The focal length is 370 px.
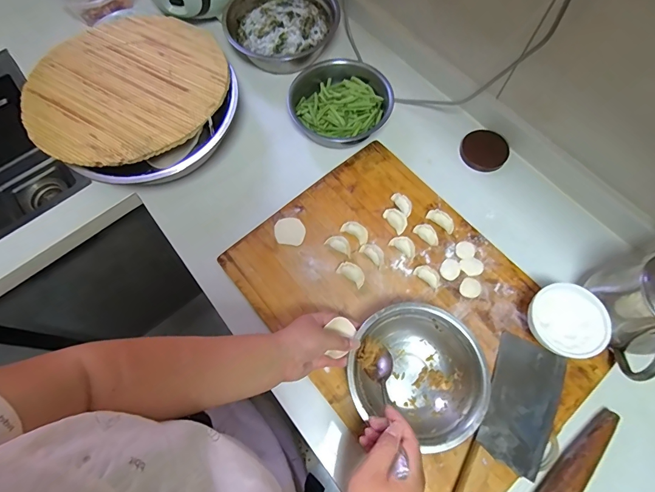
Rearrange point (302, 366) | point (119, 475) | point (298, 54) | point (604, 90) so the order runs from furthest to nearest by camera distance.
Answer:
point (298, 54), point (604, 90), point (302, 366), point (119, 475)

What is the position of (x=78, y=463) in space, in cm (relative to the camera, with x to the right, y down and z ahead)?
(-14.6, 12.7, 21.7)

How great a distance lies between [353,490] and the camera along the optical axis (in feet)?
1.214

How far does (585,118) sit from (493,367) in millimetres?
429

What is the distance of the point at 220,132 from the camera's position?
607mm

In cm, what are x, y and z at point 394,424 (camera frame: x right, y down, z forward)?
(7.0, 18.9, 40.8)

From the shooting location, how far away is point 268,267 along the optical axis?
59.7 centimetres

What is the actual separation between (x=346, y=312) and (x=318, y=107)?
1.227 feet

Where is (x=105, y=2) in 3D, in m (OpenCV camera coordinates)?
(-0.485, -0.531, 0.770)

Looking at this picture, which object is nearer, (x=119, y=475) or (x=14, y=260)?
(x=119, y=475)

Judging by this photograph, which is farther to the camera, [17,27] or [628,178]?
[17,27]

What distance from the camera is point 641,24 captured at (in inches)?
21.32

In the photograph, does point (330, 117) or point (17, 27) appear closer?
point (330, 117)

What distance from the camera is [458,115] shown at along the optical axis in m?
0.699

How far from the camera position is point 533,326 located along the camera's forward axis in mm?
532

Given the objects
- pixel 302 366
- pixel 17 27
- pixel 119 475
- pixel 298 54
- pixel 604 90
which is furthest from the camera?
pixel 17 27

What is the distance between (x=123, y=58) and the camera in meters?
0.650

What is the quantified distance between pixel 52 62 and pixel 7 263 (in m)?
0.364

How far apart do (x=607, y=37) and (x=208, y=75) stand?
2.062ft

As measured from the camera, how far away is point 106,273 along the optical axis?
810 mm

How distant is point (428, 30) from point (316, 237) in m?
0.517

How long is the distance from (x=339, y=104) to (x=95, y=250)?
23.19 inches

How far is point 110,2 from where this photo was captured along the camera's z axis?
30.61 inches
